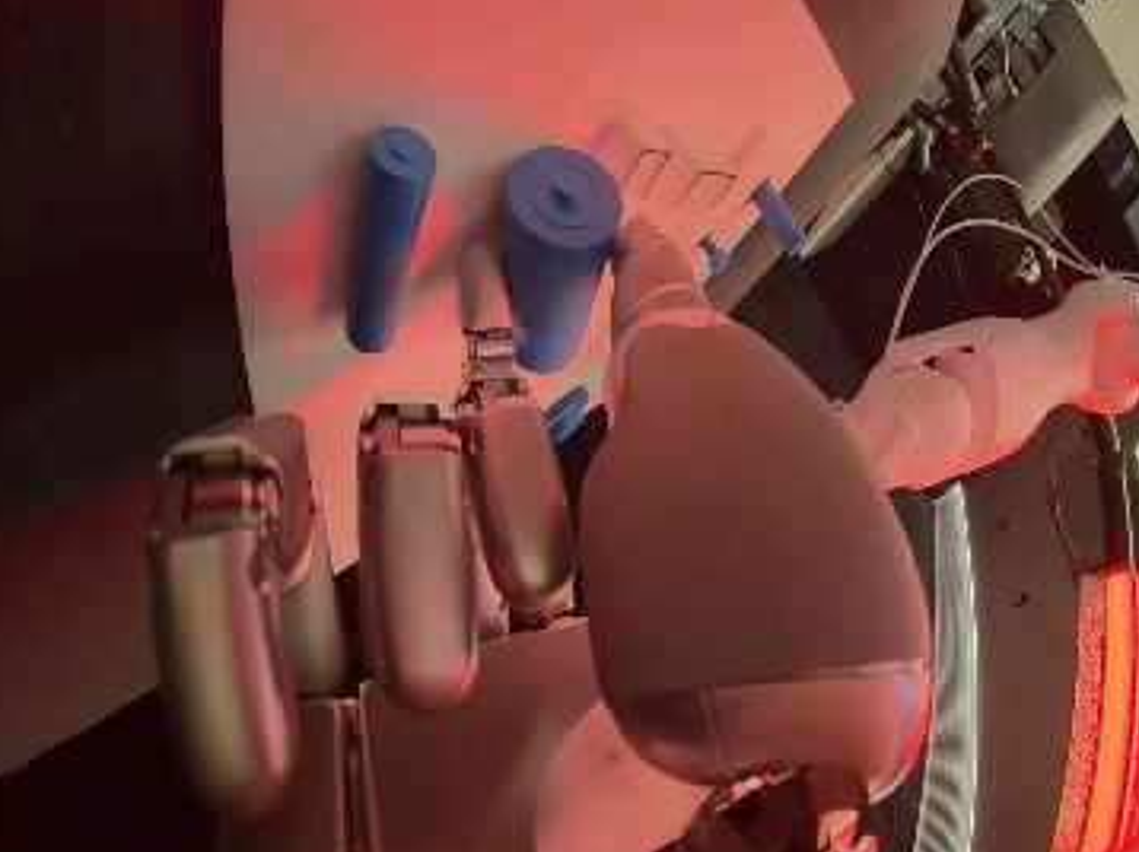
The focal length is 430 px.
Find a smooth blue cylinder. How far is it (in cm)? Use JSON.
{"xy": [399, 163], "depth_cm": 7.6}
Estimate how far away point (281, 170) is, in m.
0.069
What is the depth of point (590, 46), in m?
0.099
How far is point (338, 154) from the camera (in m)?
0.077
